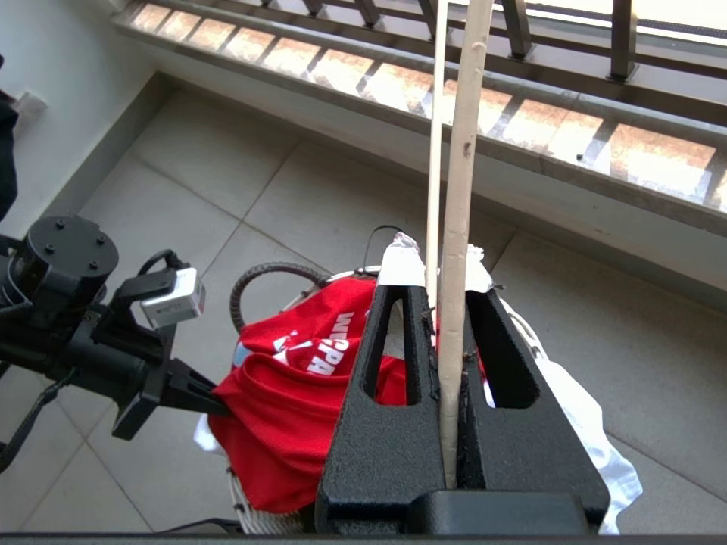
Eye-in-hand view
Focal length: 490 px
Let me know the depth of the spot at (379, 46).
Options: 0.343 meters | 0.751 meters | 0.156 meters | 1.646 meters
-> 0.751 meters
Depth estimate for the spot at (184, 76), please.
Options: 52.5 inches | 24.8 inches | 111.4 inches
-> 52.5 inches
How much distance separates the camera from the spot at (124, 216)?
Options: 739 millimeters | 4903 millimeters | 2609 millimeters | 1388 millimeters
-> 1388 millimeters
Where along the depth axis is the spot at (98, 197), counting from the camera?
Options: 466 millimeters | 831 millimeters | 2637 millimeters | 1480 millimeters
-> 1480 millimeters
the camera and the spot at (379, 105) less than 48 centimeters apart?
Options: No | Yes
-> No
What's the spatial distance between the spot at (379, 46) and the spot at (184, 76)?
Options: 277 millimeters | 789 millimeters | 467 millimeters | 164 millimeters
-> 789 millimeters
